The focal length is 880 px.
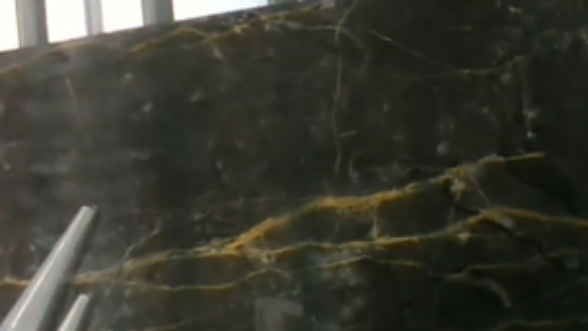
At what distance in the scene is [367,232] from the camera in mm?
272

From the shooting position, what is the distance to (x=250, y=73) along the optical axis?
277 millimetres

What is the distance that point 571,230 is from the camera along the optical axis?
26.5 centimetres

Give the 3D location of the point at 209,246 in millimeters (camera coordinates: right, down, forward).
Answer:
(-26, 25, 277)

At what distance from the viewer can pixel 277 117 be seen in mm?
276

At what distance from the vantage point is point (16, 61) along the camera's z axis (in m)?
0.286

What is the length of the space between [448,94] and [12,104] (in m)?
0.136

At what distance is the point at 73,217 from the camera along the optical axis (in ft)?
0.927

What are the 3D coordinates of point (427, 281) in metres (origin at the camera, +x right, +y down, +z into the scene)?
(0.041, 0.036, 0.269)

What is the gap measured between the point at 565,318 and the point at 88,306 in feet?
0.478

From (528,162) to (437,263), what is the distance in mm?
42

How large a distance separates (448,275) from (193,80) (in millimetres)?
100

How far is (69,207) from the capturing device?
28.3 cm

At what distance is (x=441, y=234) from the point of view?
0.883 feet

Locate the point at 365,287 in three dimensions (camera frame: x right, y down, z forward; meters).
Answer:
(0.022, 0.037, 0.272)

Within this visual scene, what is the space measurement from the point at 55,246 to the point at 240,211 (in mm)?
58

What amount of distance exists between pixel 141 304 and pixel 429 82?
0.112m

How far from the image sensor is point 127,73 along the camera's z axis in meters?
0.282
